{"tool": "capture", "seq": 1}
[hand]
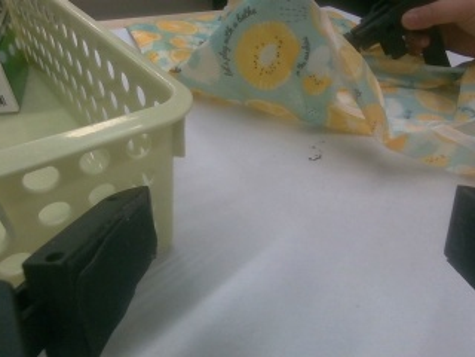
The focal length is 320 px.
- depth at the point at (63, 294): 2.3 inches
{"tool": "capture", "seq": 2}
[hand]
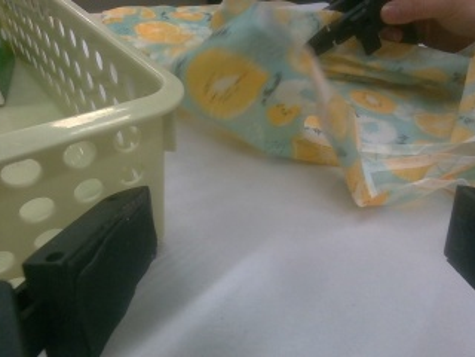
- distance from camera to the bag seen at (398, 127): 10.5 inches
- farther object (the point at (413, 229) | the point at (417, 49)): the point at (417, 49)
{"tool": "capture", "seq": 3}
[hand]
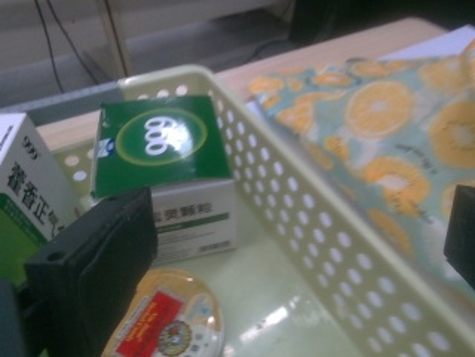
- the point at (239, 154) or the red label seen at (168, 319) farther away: the point at (239, 154)
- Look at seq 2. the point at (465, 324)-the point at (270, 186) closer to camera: the point at (465, 324)
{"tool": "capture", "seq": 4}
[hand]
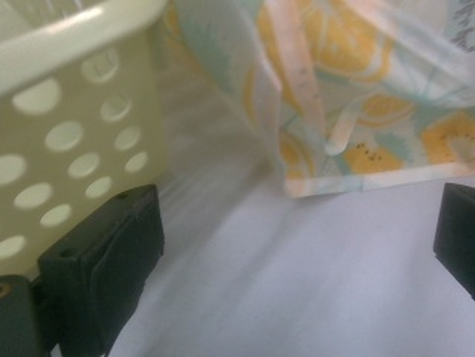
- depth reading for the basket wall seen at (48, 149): 3.4 inches
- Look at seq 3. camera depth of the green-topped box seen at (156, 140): 7.8 inches
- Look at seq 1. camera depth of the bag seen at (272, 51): 9.6 inches
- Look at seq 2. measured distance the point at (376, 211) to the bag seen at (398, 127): 4.3 inches
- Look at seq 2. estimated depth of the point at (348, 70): 12.8 inches
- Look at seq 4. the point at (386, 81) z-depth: 3.7 inches
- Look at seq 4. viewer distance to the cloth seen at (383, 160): 6.1 inches
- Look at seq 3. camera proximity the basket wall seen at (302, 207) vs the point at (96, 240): the point at (96, 240)
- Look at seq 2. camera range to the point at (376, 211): 7.7 inches
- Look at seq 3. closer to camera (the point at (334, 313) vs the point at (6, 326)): the point at (6, 326)
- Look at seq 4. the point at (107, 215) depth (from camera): 3.0 inches
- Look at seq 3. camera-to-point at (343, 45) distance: 19.8 inches
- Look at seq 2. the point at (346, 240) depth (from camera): 6.9 inches
